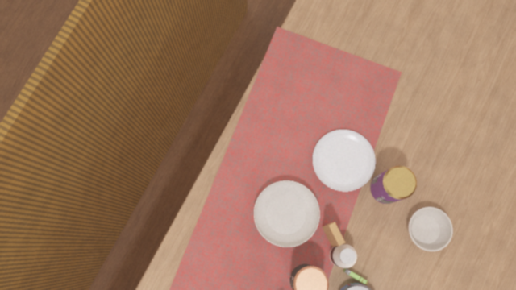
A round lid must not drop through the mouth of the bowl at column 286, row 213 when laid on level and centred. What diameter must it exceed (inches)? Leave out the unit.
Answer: 5
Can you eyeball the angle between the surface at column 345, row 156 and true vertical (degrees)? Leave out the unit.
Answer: 90
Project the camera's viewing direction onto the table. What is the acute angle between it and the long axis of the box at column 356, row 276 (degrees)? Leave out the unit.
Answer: 61
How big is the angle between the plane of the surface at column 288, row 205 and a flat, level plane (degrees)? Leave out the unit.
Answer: 0
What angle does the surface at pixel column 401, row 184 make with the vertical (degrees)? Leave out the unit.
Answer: 90
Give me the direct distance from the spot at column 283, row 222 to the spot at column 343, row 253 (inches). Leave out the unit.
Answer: 6
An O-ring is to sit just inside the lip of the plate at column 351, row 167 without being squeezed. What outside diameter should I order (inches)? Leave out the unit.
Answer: 5
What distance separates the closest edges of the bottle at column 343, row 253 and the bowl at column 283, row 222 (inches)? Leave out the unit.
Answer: 2
